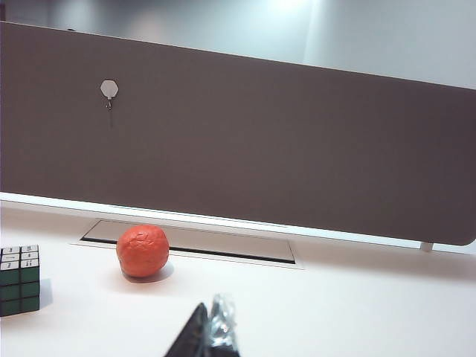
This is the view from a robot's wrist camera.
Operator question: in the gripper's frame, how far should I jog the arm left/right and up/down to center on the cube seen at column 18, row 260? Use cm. In the gripper's frame, pointing the fingers straight at the cube seen at column 18, row 260 calls for a shift of 25 centimetres to the left and 20 centimetres down.
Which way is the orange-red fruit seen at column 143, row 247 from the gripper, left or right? The orange-red fruit seen at column 143, row 247? left.
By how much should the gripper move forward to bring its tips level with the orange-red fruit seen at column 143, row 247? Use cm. 28 centimetres in the pointing direction.
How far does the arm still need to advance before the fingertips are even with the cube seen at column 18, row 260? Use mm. About 210 millimetres.
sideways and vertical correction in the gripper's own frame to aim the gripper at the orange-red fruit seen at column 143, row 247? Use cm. It's 13 centimetres to the left and 24 centimetres down.
